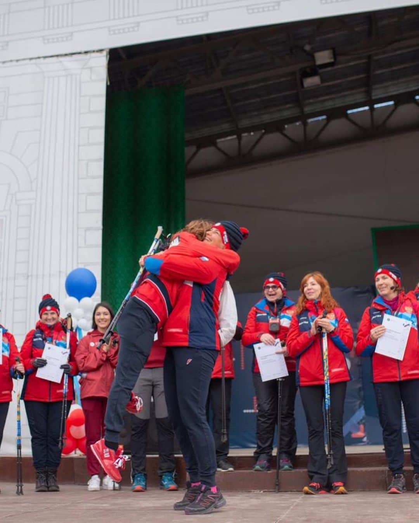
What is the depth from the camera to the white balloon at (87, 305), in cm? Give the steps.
Edges: (79, 304), (94, 304)
Actual span across the line of sight ≈ 12.5 cm
Apparent span = 94 - 79 = 15 px
Focal length ≈ 670 px
Distance = focal length · actual span / apparent span = 670 · 12.5 / 15 = 558.3 cm
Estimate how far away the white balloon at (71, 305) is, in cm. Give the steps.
Edges: (71, 296), (71, 313)
Actual span across the line of sight ≈ 13.3 cm
Apparent span = 313 - 296 = 17 px
Distance = focal length · actual span / apparent span = 670 · 13.3 / 17 = 524.2 cm
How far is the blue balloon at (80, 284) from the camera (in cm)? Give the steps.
Edges: (79, 267), (79, 301)
Actual span across the line of sight ≈ 27.6 cm
Apparent span = 301 - 267 = 34 px
Distance = focal length · actual span / apparent span = 670 · 27.6 / 34 = 543.9 cm
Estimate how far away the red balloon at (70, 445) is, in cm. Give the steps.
Edges: (66, 436), (66, 456)
Actual span across the line of sight ≈ 15.0 cm
Apparent span = 456 - 436 = 20 px
Distance = focal length · actual span / apparent span = 670 · 15.0 / 20 = 502.5 cm
